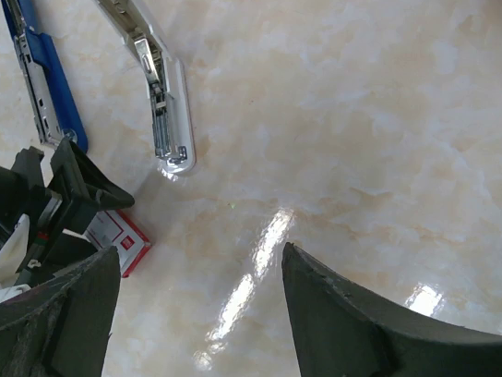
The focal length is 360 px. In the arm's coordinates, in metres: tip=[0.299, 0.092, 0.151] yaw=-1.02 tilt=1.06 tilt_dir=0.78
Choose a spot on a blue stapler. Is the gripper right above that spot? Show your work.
Blue stapler: pixel (58, 122)
Spot straight below the gripper: (271, 255)
Offset right in the image ≈ -0.212 m
Offset up in the image ≈ 0.131 m
Image right, in the arm's axes = (cos(yaw), sin(yaw)) = (cos(-1.02), sin(-1.02)) = (0.523, -0.852)
Image up, in the arm's axes = (-sin(yaw), cos(yaw)) = (0.852, 0.523)
Move = offset right × image right + offset up × image up = -0.212 × (0.523, -0.852) + 0.131 × (0.852, 0.523) = (0.001, 0.249) m
Goal = tip + move = (0.299, 0.092) + (0.001, 0.249) = (0.300, 0.341) m
Length of the move = √(0.001² + 0.249²) = 0.249 m
Lined up (within 0.02 m)? 0.249 ≥ 0.02, so no
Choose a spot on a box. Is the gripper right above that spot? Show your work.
Box: pixel (110, 228)
Spot straight below the gripper: (271, 255)
Offset right in the image ≈ -0.139 m
Offset up in the image ≈ 0.022 m
Image right, in the arm's axes = (cos(yaw), sin(yaw)) = (cos(-1.02), sin(-1.02)) = (0.523, -0.852)
Image up, in the arm's axes = (-sin(yaw), cos(yaw)) = (0.852, 0.523)
Move = offset right × image right + offset up × image up = -0.139 × (0.523, -0.852) + 0.022 × (0.852, 0.523) = (-0.054, 0.130) m
Goal = tip + move = (0.299, 0.092) + (-0.054, 0.130) = (0.245, 0.222) m
Length of the move = √((-0.054)² + 0.130²) = 0.141 m
Lined up (within 0.02 m)? 0.141 ≥ 0.02, so no
